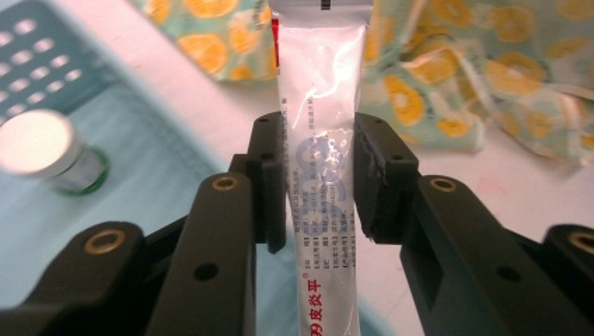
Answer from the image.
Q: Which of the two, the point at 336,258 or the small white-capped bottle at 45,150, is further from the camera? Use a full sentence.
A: Of the point at 336,258 and the small white-capped bottle at 45,150, the more remote from the camera is the small white-capped bottle at 45,150.
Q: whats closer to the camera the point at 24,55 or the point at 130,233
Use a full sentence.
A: Comparing the point at 24,55 with the point at 130,233, the nearer to the camera is the point at 130,233.
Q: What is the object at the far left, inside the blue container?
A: A small bottle with a white cap
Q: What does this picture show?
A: A dark robotic gripper is around a slim white packaged tube with Chinese writing, above a pale surface with a blue basket and a patterned cloth.
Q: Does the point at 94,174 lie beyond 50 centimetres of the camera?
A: No.
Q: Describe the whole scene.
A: Two black gripper jaws sit on either side of a long white tube or packet printed with Chinese characters. A light blue plastic basket with a white-capped bottle in it is on the left. A cloth with a yellow-orange fruit-like pattern lies across the top of a pale surface.
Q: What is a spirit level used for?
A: It is used to check whether a surface is perfectly horizontal or vertical.
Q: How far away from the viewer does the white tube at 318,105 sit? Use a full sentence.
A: The camera sees the white tube at 318,105 at a depth of 9.7 centimetres.
